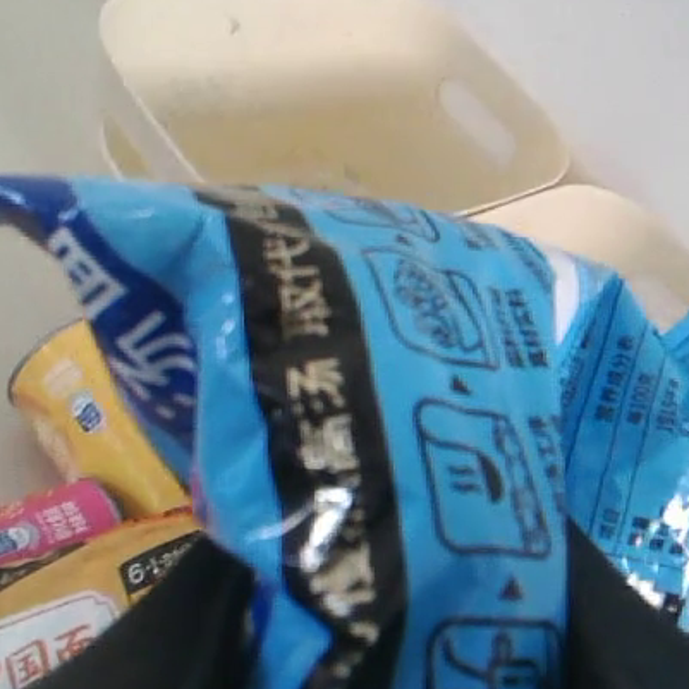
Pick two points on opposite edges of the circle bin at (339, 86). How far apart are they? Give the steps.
Physical size ≈ 25.5 cm
Edge pixels: (104, 65), (543, 112)
Apparent size = sqrt((543 - 104)^2 + (112 - 65)^2) = 442 px
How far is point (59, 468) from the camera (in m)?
0.370
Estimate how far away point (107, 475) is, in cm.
34.9
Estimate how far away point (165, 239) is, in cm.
7.9
